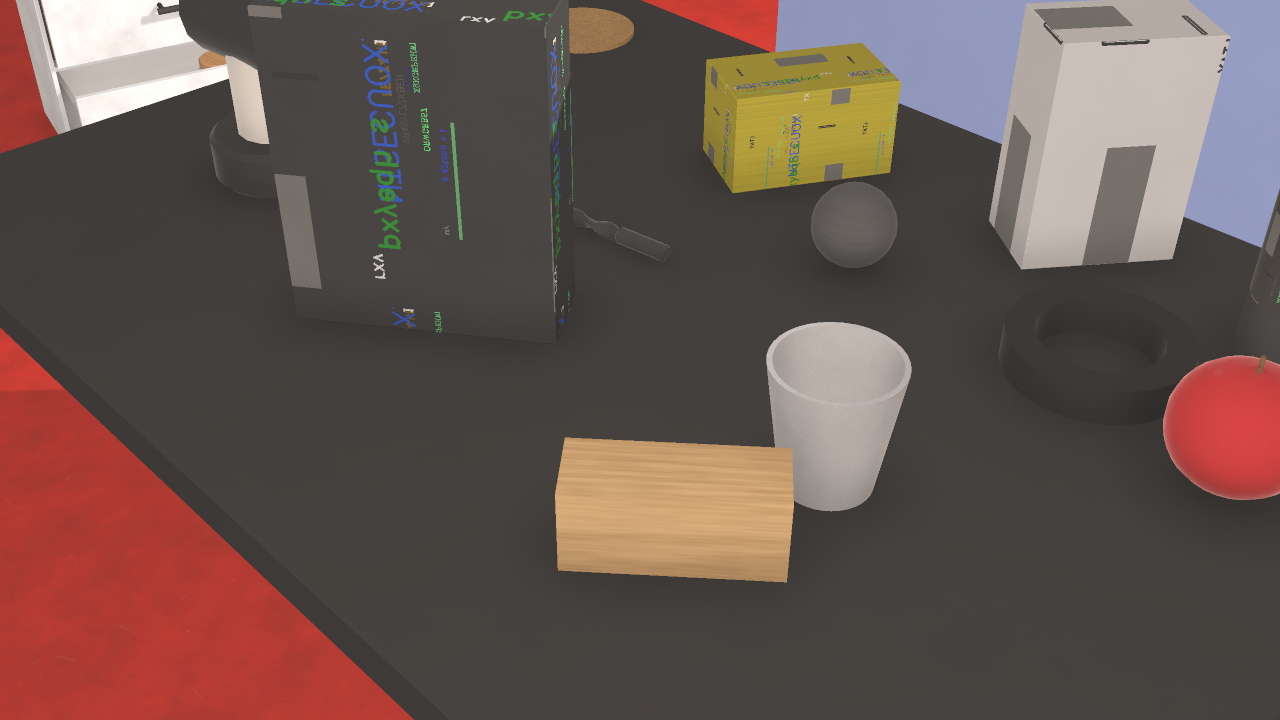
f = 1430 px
Input: If I'm looking through this camera, how far away is the box at (x=1104, y=130), in cm? Just the number.
Output: 89.9
Input: Is the cup at (x=835, y=430) in excess of 100 cm from the lens? (Y/N)
Output: N
Input: Is the surface at (x=1037, y=197) at less than 50 cm from the camera? (Y/N)
Output: N
Input: Camera-to-surface at (x=727, y=67) range, in cm? Just the number.
Output: 103.6
Input: Is the block at (x=674, y=509) nearer than 200 cm to the camera or not? (Y/N)
Output: Y
Input: Can you tell how far the surface at (x=488, y=206) is from the camera, in cm? Just the number.
Output: 83.0
Input: How far does the surface at (x=305, y=203) lie from the point of view of this shot, in cm? Just the number.
Output: 85.0
Input: From where the camera is, is the surface at (x=970, y=301) the more distant one compared to the surface at (x=689, y=565)? (Y/N)
Output: Y
